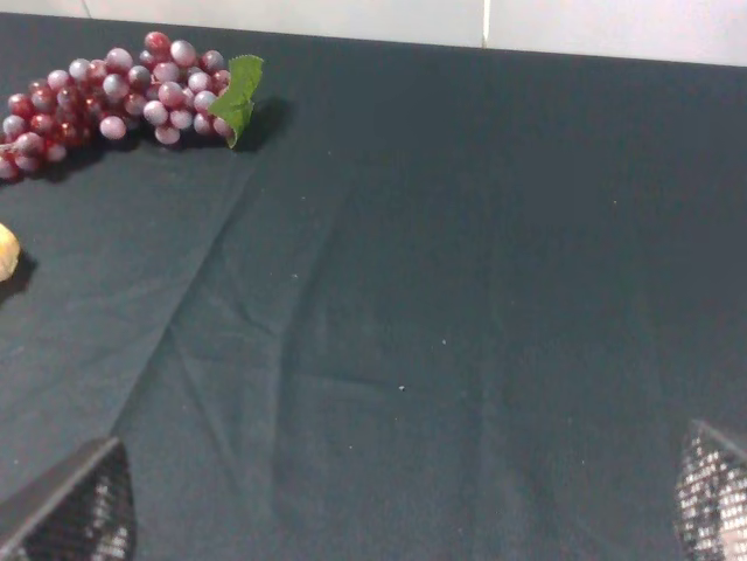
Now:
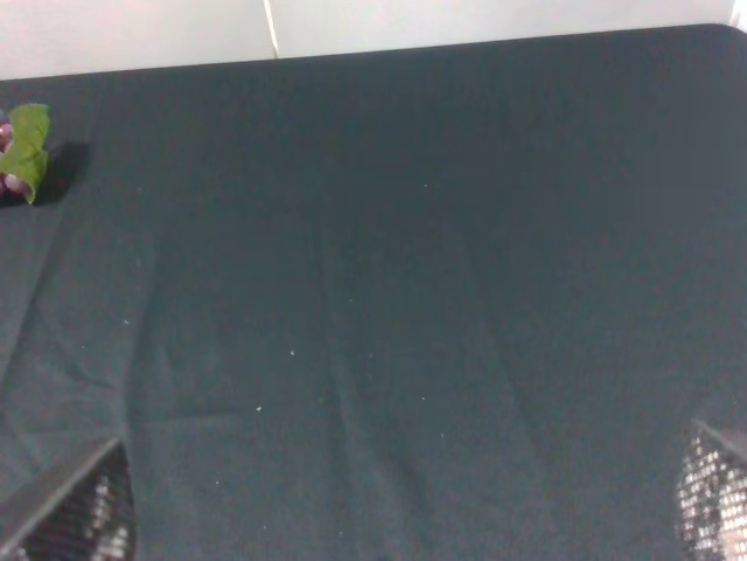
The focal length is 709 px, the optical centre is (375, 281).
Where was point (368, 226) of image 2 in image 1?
[544, 232]
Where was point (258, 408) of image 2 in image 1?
[401, 387]
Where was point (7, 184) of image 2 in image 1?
[215, 125]
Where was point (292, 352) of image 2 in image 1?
[443, 341]
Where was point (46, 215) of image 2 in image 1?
[243, 162]
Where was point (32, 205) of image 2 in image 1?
[232, 149]
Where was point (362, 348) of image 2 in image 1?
[514, 354]
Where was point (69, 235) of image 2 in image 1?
[259, 184]
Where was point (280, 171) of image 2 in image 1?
[466, 160]
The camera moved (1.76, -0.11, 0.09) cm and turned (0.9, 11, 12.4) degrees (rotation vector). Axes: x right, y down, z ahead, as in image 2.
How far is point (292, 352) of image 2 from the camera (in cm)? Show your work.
Same point in image 1: (443, 341)
Lens distortion: small
Without the rotation = (443, 341) rotated by (-0.9, -11, -12.4) degrees = (320, 351)
Shift in x = 320 − 292 = 28 px
Pixels from centre = 320 − 375 = -55 px
Depth = (focal length × move right − pixels from centre × move ahead) / shift = (709 × 1.76 − (-55) × 0.09) / 28 = (1247.84 − (-4.95)) / 28 = 1252.79 / 28 = 44.7 cm
